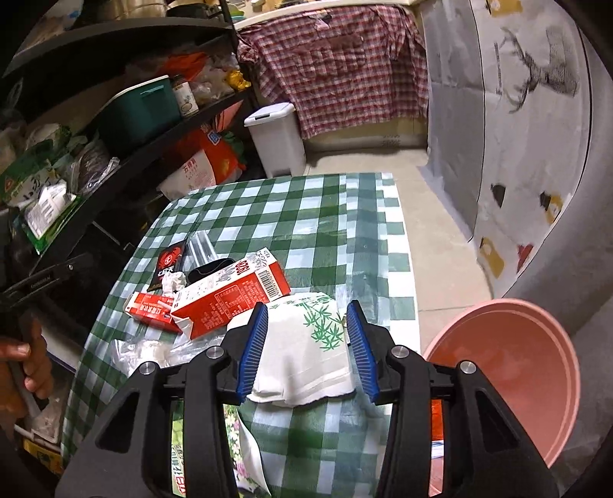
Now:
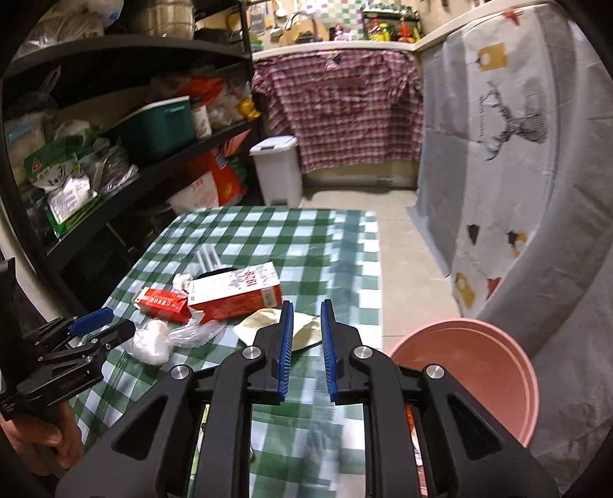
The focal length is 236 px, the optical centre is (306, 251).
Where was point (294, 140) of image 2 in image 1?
[290, 106]
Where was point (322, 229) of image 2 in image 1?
[333, 198]
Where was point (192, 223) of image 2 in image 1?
[184, 208]
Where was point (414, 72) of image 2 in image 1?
[412, 26]
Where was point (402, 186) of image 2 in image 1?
[410, 145]
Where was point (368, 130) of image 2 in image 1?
[369, 88]
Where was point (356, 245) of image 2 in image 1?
[376, 215]
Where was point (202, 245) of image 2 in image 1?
[195, 233]
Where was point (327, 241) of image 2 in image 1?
[340, 213]
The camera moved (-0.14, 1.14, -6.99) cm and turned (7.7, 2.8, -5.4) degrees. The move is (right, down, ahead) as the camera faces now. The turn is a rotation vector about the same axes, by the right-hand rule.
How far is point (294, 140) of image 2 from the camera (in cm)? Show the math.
Match in image 1: (290, 106)
Lens distortion: too large to triangulate
Estimated depth ≈ 100.6 cm
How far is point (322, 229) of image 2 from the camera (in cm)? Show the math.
Match in image 1: (333, 198)
Lens distortion: small
Without the rotation = (333, 198) rotated by (-7.7, -2.8, 5.4) degrees = (324, 233)
Disparity in y = 233 - 229 = 4 px, too small to triangulate
Estimated depth ≈ 43.5 cm
